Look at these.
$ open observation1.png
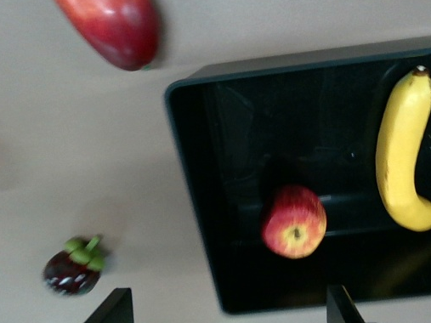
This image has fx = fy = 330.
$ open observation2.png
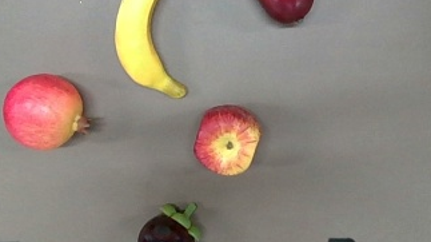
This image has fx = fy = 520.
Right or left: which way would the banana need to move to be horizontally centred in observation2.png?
right
